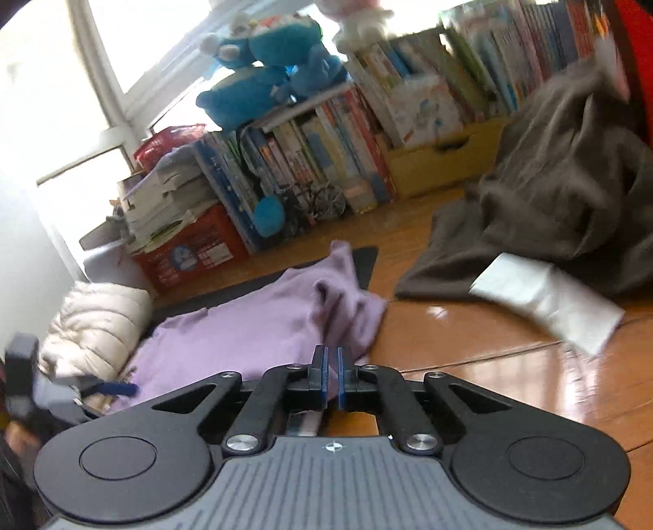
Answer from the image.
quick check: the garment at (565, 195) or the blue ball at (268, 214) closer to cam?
The garment
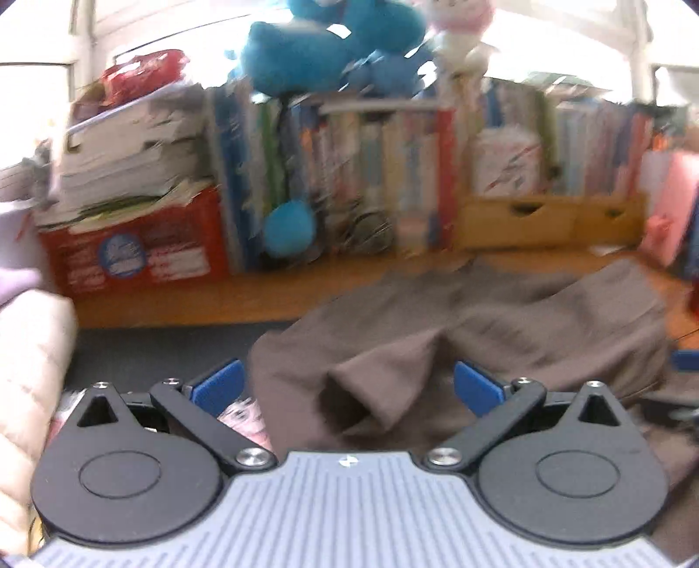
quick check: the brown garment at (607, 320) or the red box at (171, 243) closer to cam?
The brown garment
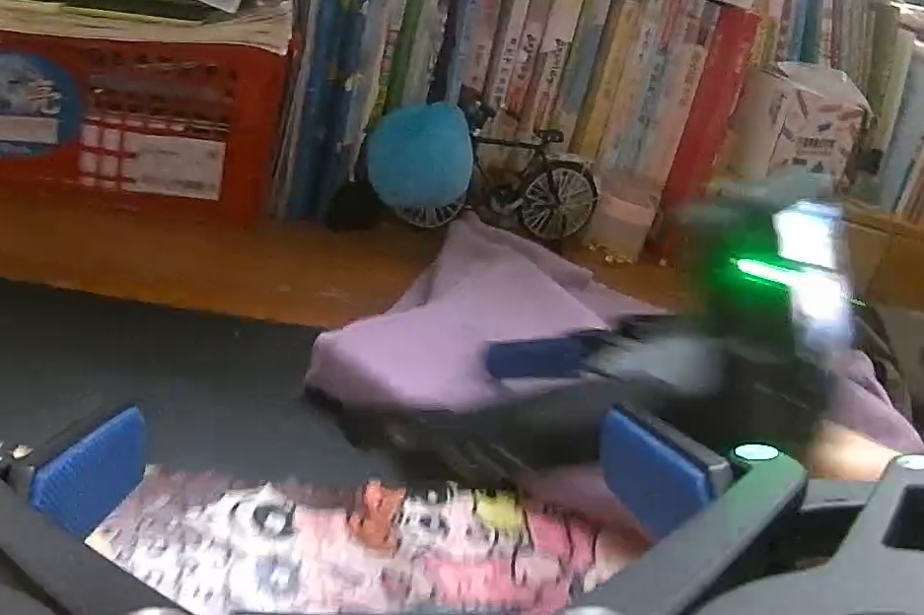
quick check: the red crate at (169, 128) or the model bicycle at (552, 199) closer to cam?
The red crate
